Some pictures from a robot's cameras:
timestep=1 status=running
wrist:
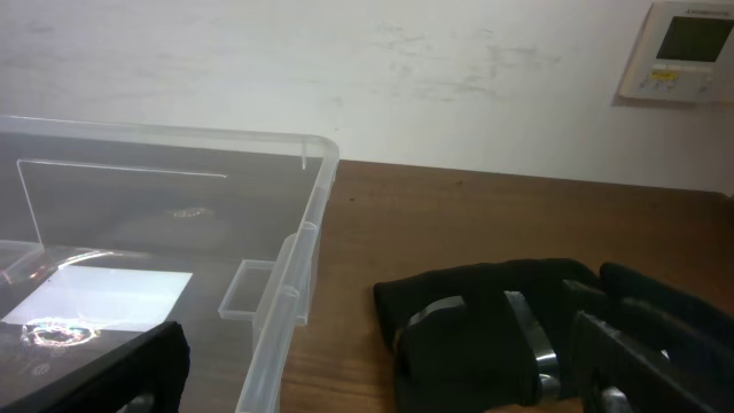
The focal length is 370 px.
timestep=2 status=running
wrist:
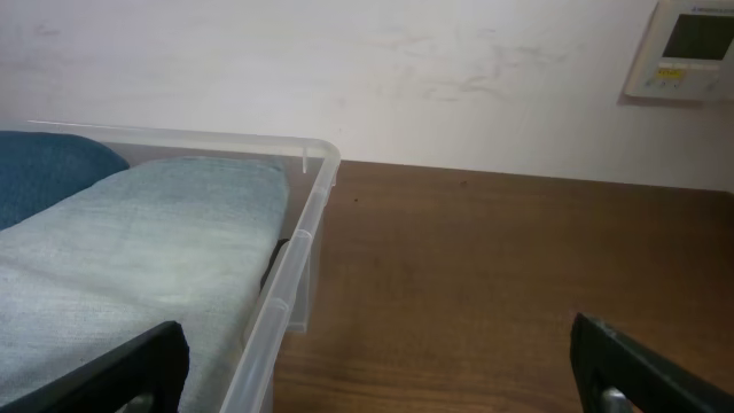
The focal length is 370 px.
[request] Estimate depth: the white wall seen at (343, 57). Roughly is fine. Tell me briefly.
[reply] Somewhere near 0.56 metres.
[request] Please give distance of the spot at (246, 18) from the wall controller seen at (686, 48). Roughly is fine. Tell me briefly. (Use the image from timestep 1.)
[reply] About 0.62 metres, straight-line.
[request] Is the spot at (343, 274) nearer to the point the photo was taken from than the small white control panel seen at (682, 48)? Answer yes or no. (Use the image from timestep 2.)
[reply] yes
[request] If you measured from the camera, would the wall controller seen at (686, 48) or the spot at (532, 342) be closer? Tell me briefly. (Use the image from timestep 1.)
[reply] I'd say the spot at (532, 342).
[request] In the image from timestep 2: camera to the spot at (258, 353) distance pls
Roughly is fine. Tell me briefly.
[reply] I'd say 0.13 metres.
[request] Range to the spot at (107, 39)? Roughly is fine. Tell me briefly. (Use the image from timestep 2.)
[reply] 0.57 metres, roughly.
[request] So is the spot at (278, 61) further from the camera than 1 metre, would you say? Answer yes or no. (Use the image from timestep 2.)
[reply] no
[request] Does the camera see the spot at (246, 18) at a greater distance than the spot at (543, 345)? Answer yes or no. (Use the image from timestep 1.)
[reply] yes
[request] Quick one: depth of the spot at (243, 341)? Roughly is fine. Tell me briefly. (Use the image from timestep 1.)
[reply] About 0.30 metres from the camera.
